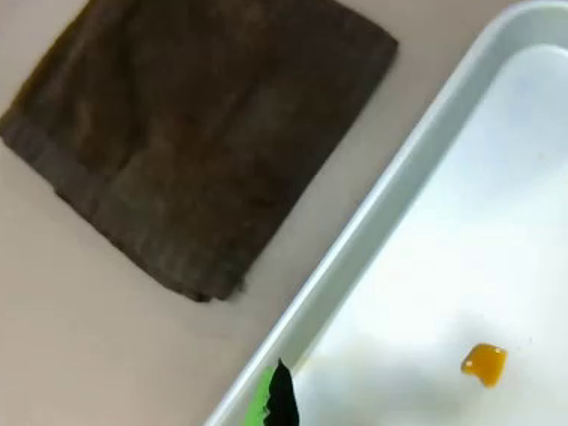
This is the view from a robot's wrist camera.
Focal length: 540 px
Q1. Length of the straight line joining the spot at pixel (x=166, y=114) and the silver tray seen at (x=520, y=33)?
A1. approx. 17.9 cm

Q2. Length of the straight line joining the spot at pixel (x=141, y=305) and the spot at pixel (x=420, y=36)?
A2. approx. 19.0 cm

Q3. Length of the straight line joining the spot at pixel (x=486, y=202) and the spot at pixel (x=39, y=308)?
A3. approx. 22.6 cm

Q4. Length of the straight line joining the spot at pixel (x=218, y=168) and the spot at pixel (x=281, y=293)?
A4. approx. 6.4 cm

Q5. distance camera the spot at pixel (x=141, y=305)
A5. approx. 25.2 cm

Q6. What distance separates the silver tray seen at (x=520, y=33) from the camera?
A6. approx. 24.2 cm

